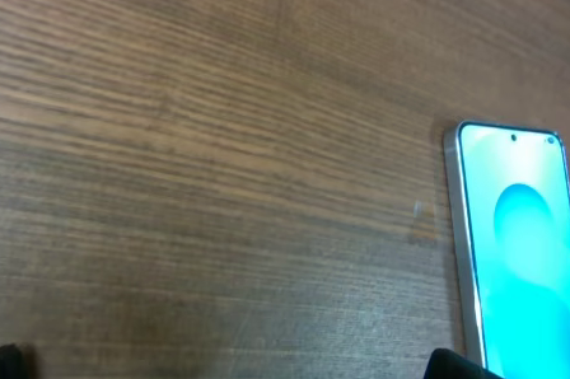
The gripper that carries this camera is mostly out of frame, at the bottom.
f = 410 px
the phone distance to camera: 16.7 cm.
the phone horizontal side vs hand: Right.
